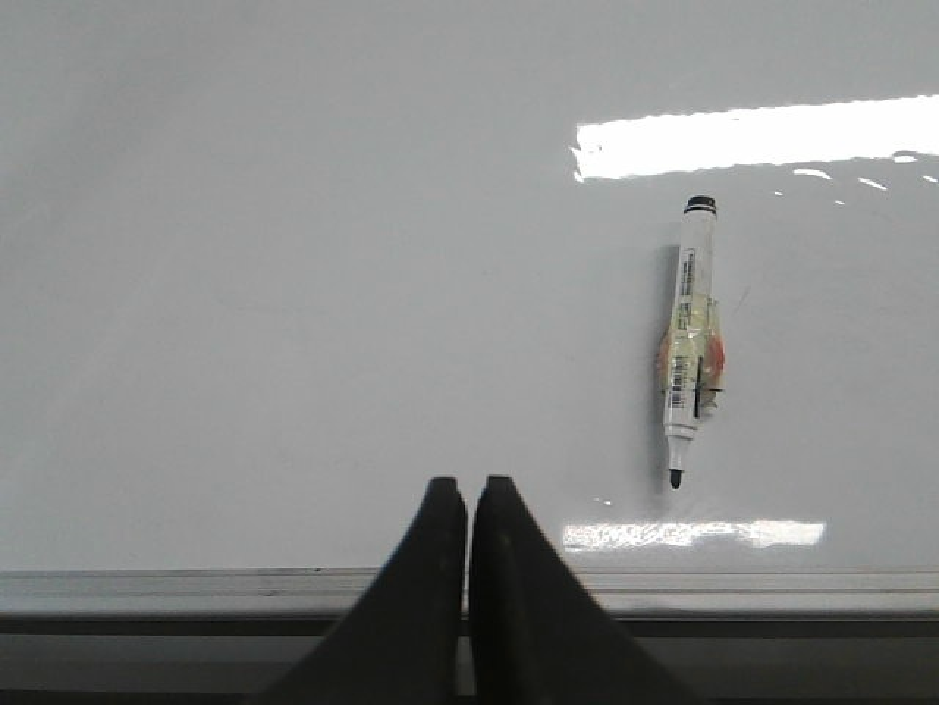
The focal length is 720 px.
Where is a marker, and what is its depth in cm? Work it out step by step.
Pixel: (693, 345)
Opposite edges: (691, 199), (691, 442)
Span in the image = 442 - 199 = 243 px
True span: about 11.5 cm
Depth = focal length * true span / span in the image = 720 * 11.5 / 243 = 34.1 cm
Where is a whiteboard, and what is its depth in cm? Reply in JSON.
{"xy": [317, 275], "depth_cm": 37.3}
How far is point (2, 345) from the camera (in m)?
0.367
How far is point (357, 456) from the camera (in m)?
0.340
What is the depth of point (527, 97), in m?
0.406
